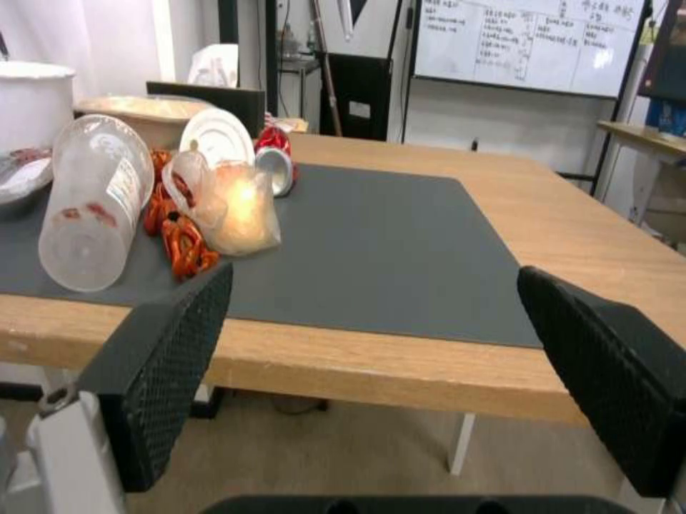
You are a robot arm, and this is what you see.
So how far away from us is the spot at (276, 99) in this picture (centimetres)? 145.8 centimetres
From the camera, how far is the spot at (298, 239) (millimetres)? 374 millimetres
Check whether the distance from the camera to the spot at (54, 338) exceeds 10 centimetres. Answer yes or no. Yes
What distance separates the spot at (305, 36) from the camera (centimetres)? 253.4 centimetres
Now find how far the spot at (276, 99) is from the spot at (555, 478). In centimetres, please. 143.5 centimetres
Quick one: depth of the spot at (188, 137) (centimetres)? 40.9 centimetres
